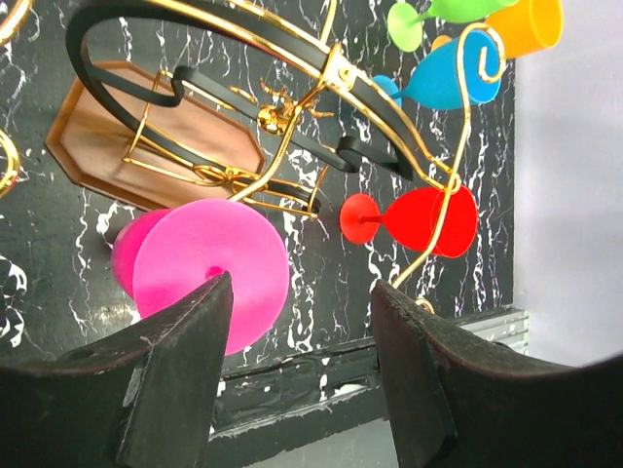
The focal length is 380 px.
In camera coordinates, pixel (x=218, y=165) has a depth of 43 cm.
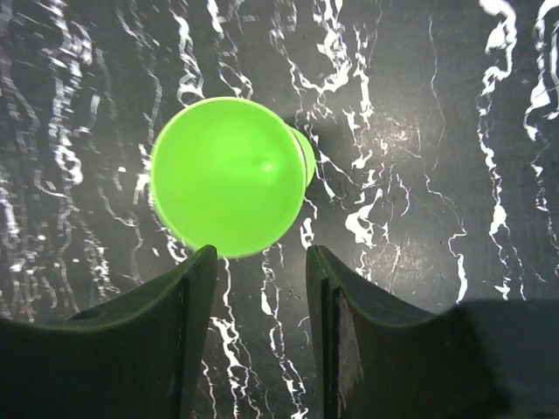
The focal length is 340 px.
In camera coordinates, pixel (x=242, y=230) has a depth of 19 cm.
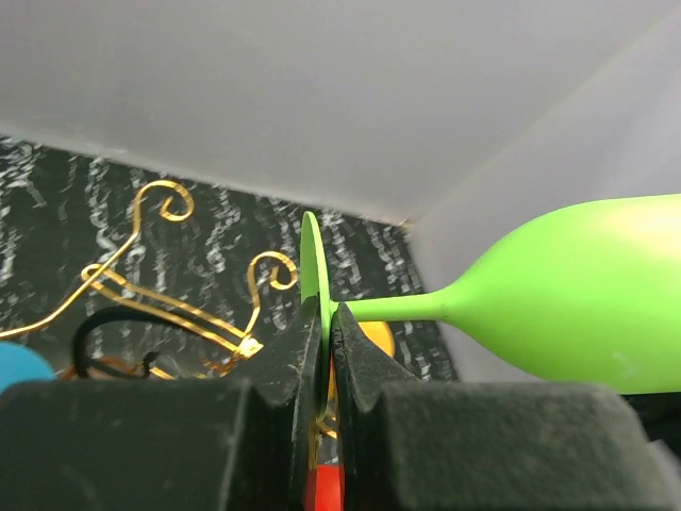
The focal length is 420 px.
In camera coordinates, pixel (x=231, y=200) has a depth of 81 cm.
